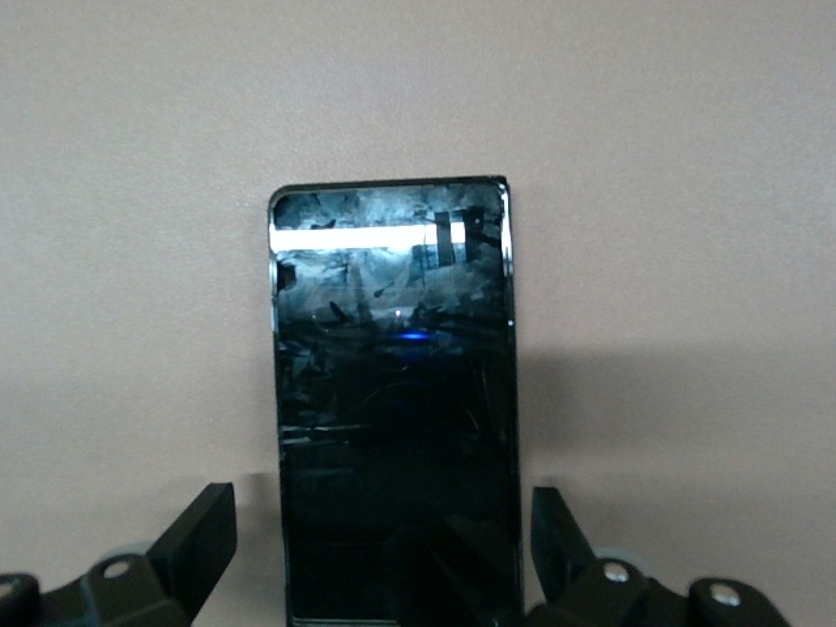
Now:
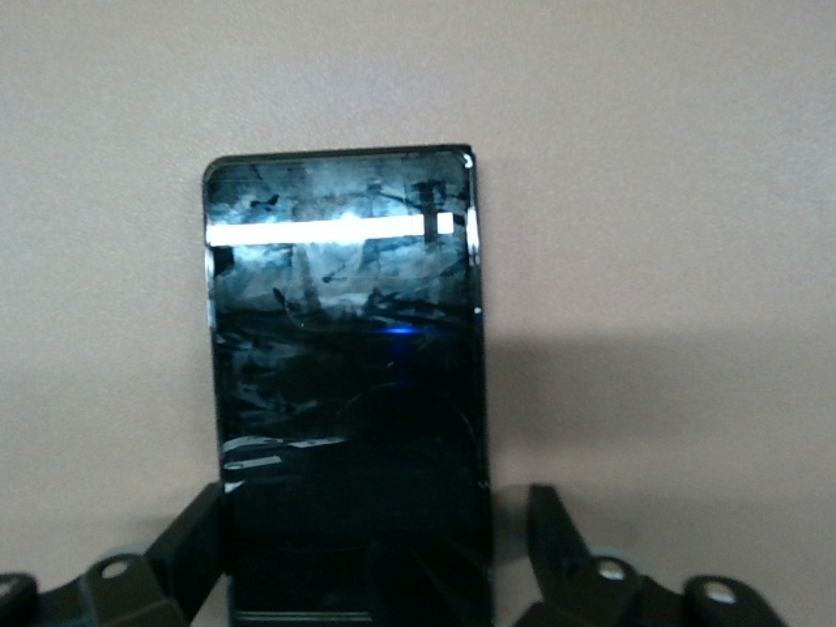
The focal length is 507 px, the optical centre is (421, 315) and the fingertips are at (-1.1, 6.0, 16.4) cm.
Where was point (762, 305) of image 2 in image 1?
[768, 319]
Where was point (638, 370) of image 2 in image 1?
[654, 377]
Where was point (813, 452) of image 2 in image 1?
[815, 454]
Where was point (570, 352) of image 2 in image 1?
[592, 360]
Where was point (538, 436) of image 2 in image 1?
[563, 437]
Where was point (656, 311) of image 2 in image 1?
[671, 324]
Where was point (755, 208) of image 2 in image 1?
[761, 231]
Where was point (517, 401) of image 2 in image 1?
[545, 405]
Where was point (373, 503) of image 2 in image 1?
[416, 494]
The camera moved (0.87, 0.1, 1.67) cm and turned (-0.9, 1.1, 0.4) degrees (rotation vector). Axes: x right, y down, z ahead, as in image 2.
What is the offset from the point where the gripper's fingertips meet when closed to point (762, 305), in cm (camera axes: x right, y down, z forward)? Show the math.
Match in image 1: (768, 319)
Lens distortion: small
Corrected for the turn = (768, 319) rotated by (0.9, -1.1, -0.4) degrees = (754, 309)
Parallax in x = 754 - 762 = -8 px, too small to triangulate
Estimated depth ≈ 14.5 cm
Right of the camera = (x - centre x) * depth / focal length = (762 - 421) * 14.5 / 507 = 9.8 cm
Down from the camera = (y - centre y) * depth / focal length = (305 - 315) * 14.5 / 507 = -0.3 cm
From the fingertips = (right, down, depth) - fingertips = (9.8, -0.3, 14.5) - (-1.1, 6.0, 16.4) = (10.9, -6.3, -1.9) cm
Between the fingers? no
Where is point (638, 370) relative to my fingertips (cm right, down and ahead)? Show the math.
Match in image 1: (654, 377)
Lens distortion: small
Corrected for the turn = (654, 377) rotated by (0.9, -1.1, -0.4) degrees = (642, 367)
Parallax in x = 642 - 638 = 4 px, too small to triangulate
Estimated depth ≈ 14.5 cm
Right of the camera = (x - centre x) * depth / focal length = (638 - 421) * 14.5 / 507 = 6.2 cm
Down from the camera = (y - centre y) * depth / focal length = (370 - 315) * 14.5 / 507 = 1.6 cm
From the fingertips = (right, down, depth) - fingertips = (6.2, 1.6, 14.5) - (-1.1, 6.0, 16.4) = (7.3, -4.4, -1.9) cm
Between the fingers? no
